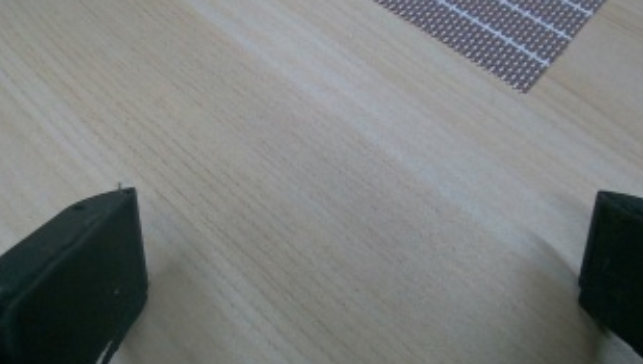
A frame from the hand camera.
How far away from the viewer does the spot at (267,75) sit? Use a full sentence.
The spot at (267,75) sits 12.0 cm from the camera.
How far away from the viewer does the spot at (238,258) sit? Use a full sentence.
The spot at (238,258) sits 9.9 cm from the camera.
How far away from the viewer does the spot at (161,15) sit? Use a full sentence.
The spot at (161,15) sits 12.9 cm from the camera.
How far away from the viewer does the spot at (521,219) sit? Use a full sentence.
The spot at (521,219) sits 10.3 cm from the camera.
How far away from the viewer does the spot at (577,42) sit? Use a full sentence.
The spot at (577,42) sits 12.5 cm from the camera.
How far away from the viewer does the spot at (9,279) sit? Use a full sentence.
The spot at (9,279) sits 5.5 cm from the camera.
